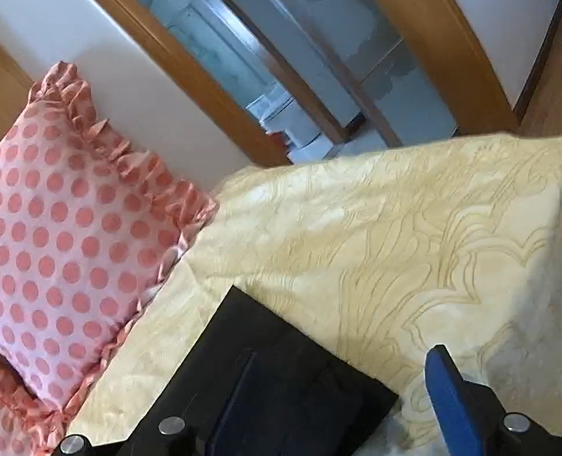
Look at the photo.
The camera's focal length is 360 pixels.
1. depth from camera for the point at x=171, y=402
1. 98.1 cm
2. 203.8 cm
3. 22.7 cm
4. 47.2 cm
3
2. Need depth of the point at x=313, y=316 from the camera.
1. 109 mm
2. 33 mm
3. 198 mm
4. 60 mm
3
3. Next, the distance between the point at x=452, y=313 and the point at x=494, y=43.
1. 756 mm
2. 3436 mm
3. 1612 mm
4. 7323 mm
3
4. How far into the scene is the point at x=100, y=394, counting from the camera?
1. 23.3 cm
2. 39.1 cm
2
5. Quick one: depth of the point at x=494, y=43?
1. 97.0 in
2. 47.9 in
2
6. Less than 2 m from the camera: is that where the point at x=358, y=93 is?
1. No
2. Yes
2
